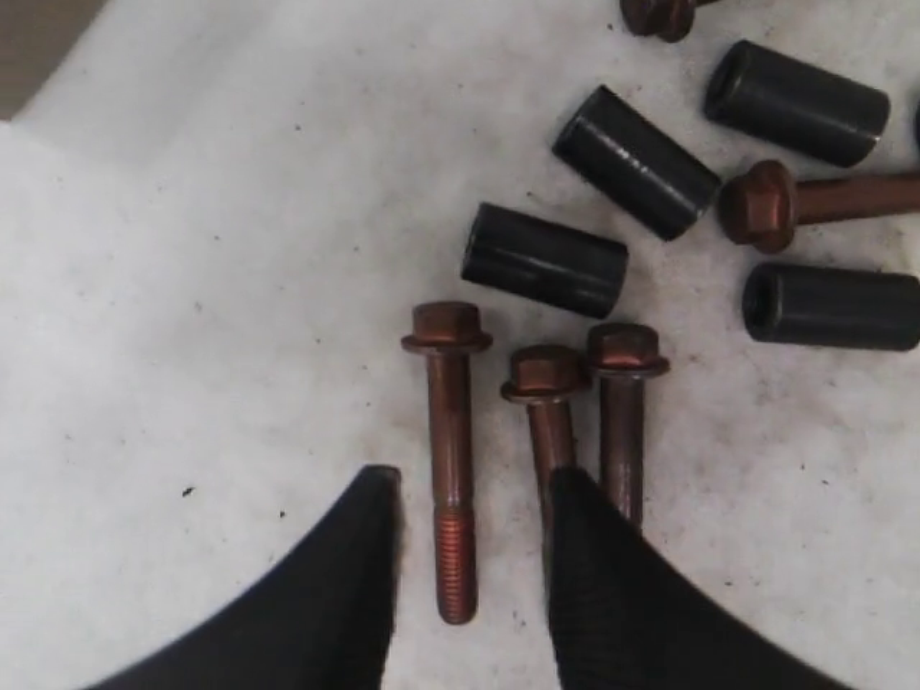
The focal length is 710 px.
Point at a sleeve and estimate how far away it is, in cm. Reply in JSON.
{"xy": [545, 259], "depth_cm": 15.0}
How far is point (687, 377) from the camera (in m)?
0.17
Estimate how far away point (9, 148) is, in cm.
15.8
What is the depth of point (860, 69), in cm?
16.4
